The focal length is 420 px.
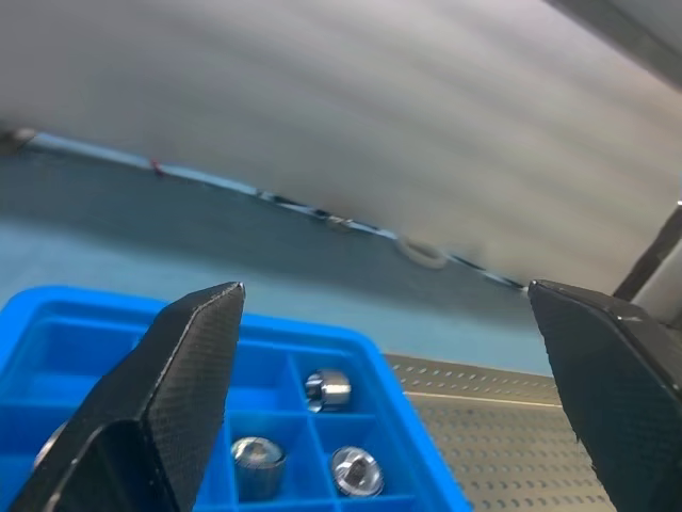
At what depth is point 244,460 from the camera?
217mm

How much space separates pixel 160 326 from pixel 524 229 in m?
0.821

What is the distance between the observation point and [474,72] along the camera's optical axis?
62.6 cm

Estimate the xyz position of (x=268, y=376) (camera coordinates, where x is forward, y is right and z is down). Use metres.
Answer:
(0.290, -0.049, 0.083)

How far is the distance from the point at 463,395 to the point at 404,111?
438 mm

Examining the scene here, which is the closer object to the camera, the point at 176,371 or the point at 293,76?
the point at 176,371

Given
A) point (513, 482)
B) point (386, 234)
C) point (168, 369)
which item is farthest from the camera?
point (386, 234)

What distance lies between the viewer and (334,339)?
1.032 feet

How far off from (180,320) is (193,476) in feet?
0.089

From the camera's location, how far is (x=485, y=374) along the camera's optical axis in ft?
1.355

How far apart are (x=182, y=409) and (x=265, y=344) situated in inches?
9.08

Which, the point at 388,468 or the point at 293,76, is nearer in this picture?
the point at 388,468

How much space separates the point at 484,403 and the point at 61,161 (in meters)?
0.579

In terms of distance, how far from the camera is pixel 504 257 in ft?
2.690

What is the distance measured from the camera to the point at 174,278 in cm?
38.7

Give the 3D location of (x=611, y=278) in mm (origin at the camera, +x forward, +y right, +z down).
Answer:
(890, 588, 46)

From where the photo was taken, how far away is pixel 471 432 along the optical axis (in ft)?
1.130

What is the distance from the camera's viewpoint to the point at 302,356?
301 mm

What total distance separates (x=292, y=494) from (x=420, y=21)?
59.3 cm

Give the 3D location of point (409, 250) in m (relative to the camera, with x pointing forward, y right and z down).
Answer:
(0.733, 0.124, -0.013)

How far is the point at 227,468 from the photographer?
19.7 cm

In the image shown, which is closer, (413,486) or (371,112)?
(413,486)

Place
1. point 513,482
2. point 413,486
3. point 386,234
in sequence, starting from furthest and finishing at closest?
point 386,234, point 513,482, point 413,486
